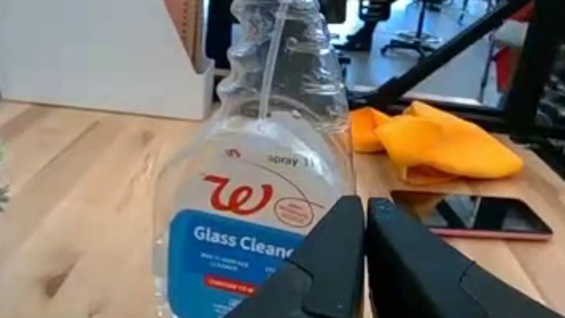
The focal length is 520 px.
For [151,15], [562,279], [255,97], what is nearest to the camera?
[255,97]

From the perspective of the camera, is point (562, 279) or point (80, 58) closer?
point (562, 279)

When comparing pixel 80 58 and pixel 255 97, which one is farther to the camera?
pixel 80 58

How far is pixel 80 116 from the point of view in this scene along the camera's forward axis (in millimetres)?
643

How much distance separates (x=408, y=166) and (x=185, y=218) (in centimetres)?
32.9

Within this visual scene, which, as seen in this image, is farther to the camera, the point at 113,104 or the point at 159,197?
the point at 113,104

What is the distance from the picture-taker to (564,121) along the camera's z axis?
0.773 metres

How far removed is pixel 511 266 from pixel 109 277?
0.319 metres

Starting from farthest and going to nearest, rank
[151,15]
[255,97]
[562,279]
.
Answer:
[151,15] > [562,279] > [255,97]

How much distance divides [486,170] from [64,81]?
1.714ft

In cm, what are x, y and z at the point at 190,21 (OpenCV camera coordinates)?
(-11.3, -17.1, 63.9)

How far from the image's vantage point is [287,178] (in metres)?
0.269

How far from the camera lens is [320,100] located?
0.858 feet

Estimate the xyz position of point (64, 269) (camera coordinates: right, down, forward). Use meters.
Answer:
(-0.152, 0.077, 0.377)

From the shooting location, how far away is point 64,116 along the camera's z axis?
638mm

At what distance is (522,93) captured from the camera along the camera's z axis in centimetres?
73.7

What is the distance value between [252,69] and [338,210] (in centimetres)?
17.2

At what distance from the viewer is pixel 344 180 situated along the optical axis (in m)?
0.277

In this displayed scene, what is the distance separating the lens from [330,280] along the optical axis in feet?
0.224

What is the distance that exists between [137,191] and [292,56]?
0.286m

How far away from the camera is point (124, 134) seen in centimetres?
61.0

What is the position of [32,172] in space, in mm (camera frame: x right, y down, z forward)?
(-235, 12, 504)
